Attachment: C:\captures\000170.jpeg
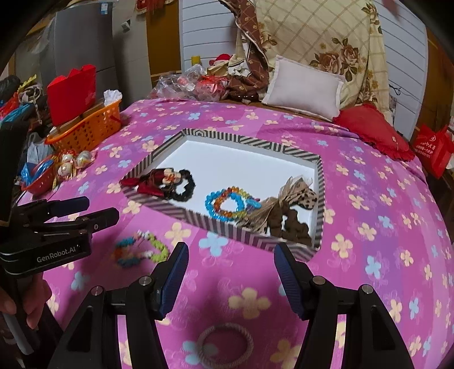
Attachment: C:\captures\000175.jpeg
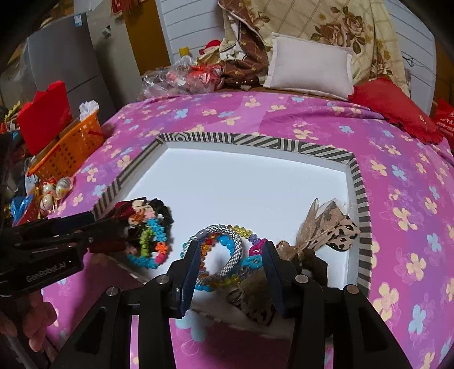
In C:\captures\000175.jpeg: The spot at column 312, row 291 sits 6.4 centimetres from the camera.
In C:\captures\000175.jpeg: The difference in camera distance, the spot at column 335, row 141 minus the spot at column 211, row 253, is 10.1 centimetres.
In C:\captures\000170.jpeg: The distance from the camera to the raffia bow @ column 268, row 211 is 23.6 centimetres.
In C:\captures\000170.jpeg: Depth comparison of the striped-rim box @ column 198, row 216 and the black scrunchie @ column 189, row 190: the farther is the black scrunchie.
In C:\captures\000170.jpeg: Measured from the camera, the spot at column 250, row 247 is 22.6 centimetres away.
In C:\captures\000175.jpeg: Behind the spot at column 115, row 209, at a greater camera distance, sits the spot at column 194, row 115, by 22.6 centimetres.
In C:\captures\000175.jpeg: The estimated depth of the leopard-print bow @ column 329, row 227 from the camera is 13.8 centimetres.
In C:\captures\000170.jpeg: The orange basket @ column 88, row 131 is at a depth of 40.6 centimetres.
